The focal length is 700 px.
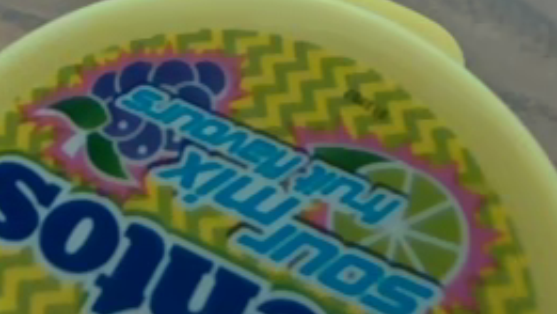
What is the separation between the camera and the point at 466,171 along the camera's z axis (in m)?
0.07

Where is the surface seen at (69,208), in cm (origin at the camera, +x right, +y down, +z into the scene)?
(-1.9, 0.5, 6.1)

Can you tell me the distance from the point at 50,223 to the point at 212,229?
14mm

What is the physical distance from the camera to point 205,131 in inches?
2.57

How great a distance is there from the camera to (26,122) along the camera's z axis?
64 millimetres

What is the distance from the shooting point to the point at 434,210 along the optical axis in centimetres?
6.5

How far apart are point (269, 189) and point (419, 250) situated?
1.4 centimetres

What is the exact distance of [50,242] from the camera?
0.06 m

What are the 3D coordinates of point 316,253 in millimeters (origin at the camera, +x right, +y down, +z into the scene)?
(3, 8, 62)

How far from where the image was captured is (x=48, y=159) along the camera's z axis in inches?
2.49

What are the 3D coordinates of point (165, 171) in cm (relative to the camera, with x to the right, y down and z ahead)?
(-1.1, 0.1, 6.3)

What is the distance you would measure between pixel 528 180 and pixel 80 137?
4.2cm

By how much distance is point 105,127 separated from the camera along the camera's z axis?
0.213 feet

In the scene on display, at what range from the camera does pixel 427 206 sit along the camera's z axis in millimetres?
65

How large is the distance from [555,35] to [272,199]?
5.53 inches

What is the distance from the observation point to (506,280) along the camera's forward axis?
0.208ft

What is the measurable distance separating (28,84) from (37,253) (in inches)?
0.68
